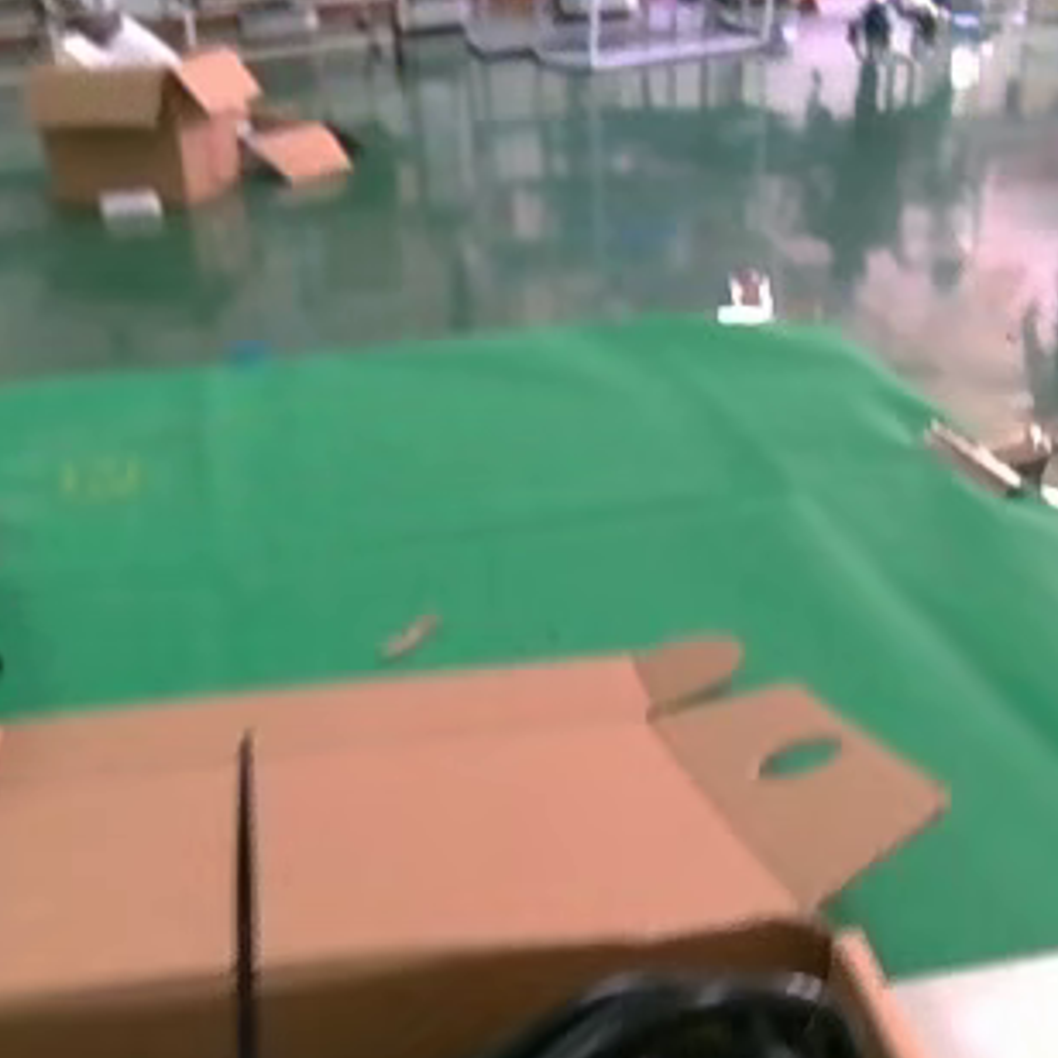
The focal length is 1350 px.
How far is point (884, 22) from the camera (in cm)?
603.0
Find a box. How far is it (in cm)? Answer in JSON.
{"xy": [121, 125], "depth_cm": 395.7}
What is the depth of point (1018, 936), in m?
0.384
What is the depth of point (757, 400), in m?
0.724
